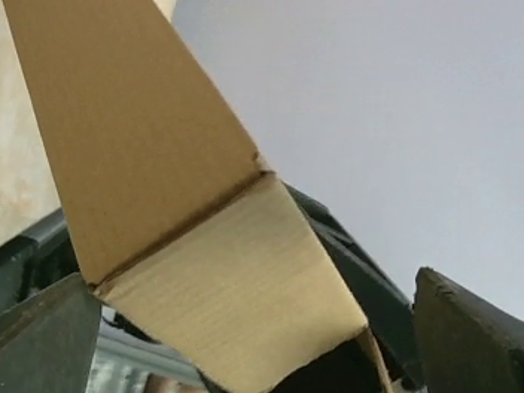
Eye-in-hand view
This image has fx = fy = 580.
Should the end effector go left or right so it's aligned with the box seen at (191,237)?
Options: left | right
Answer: left
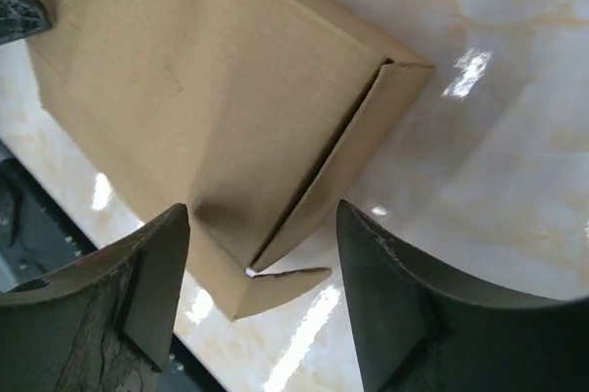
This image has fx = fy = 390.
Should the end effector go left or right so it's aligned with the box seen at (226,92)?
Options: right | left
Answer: left
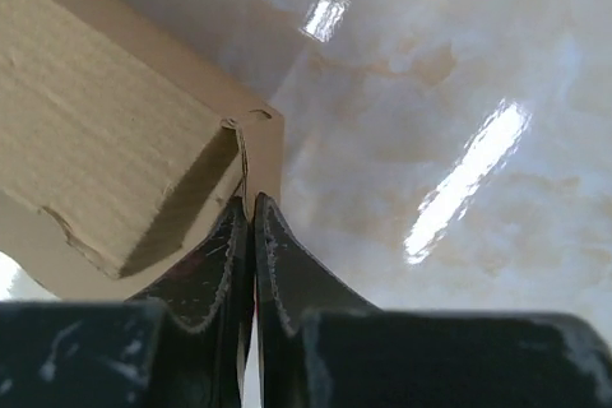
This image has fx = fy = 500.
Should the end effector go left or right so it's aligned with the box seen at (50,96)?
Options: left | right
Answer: left
